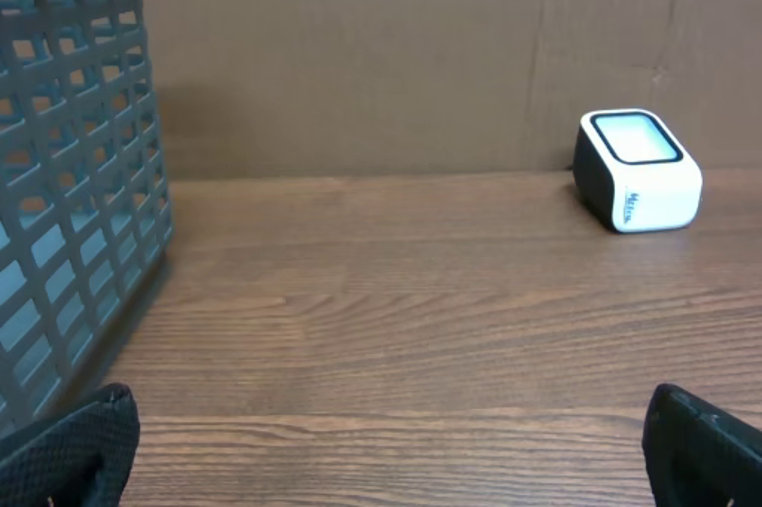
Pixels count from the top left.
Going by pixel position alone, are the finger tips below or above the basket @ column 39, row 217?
below
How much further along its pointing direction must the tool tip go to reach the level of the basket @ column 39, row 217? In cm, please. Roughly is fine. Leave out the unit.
15
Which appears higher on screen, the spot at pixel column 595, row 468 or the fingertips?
the fingertips
